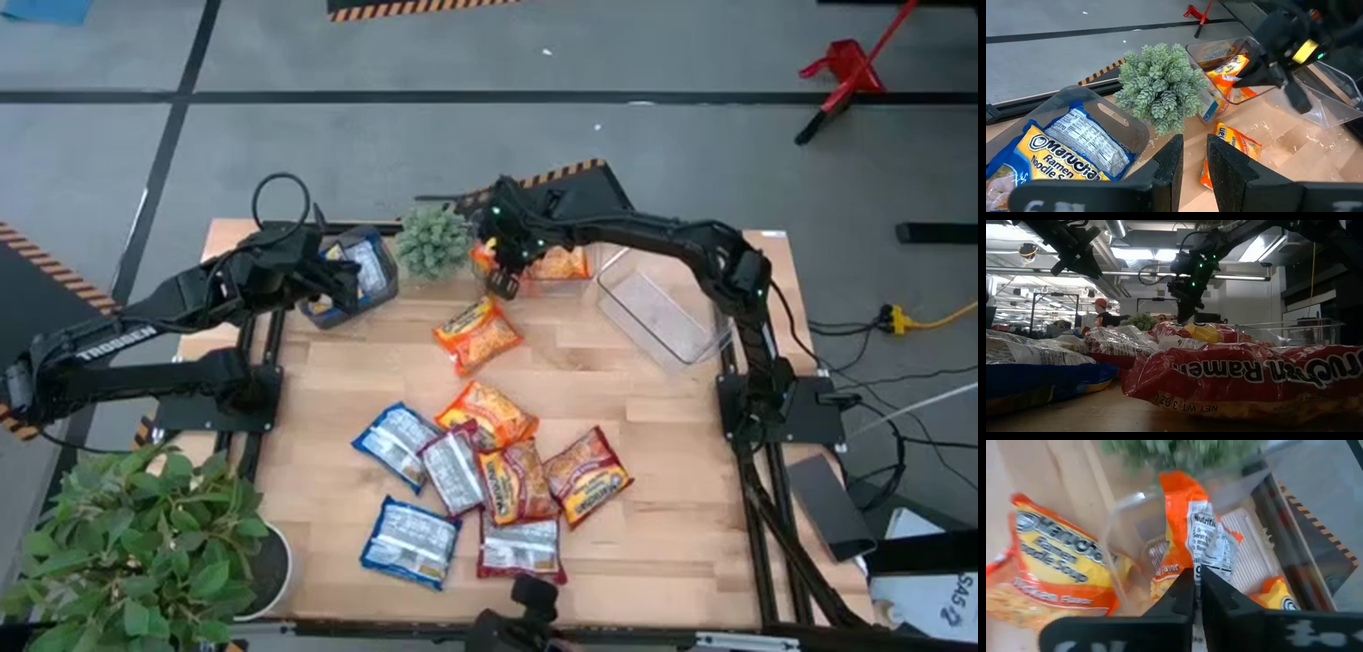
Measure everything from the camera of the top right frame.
Question: Homework: given the wrist camera view, must the robot's hand move up or down to point directly at the blue Maruchan packet located at (1074, 149)?
1. down
2. up
Answer: 1

Question: Relative to where the hand is now, is the blue Maruchan packet located at (1074, 149) left or right?
1. right
2. left
Answer: 2

